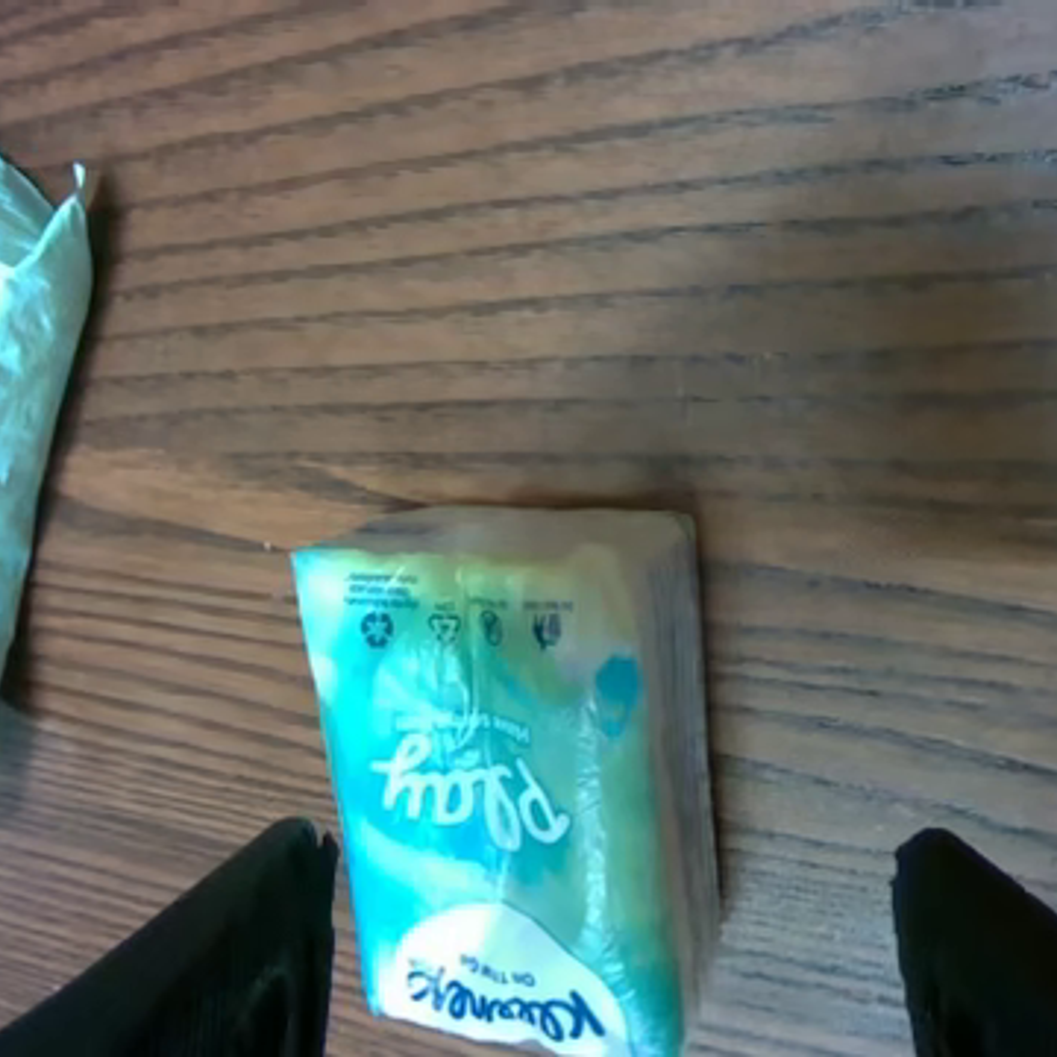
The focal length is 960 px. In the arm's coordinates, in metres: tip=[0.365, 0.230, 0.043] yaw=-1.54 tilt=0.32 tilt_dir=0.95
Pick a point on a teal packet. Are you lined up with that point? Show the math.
Teal packet: at (503, 620)
Where the gripper would land: (714, 709)
Gap right in the image ≈ -0.022 m
Gap up in the image ≈ 0.018 m
Image right, in the arm's axes = (cos(yaw), sin(yaw)) = (cos(-1.54), sin(-1.54)) = (0.031, -1.000)
Image up, in the arm's axes = (-sin(yaw), cos(yaw)) = (1.000, 0.031)
Move = gap right × image right + gap up × image up = -0.022 × (0.031, -1.000) + 0.018 × (1.000, 0.031) = (0.017, 0.023) m
Target = tip + move = (0.365, 0.230) + (0.017, 0.023) = (0.382, 0.253) m
Length of the move = √(0.017² + 0.023²) = 0.029 m
Lined up (within 0.02 m)? 0.029 ≥ 0.02, so no
